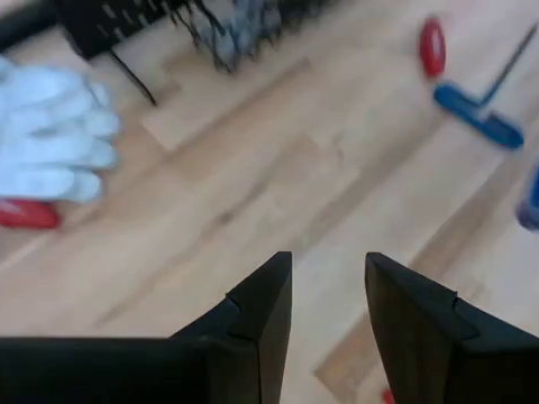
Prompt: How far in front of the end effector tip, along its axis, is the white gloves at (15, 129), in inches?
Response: 9.2in

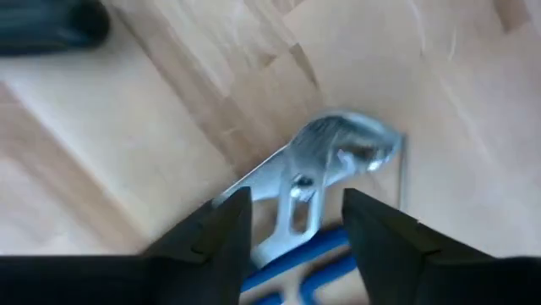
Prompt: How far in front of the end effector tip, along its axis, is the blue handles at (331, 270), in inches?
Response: 0.9in

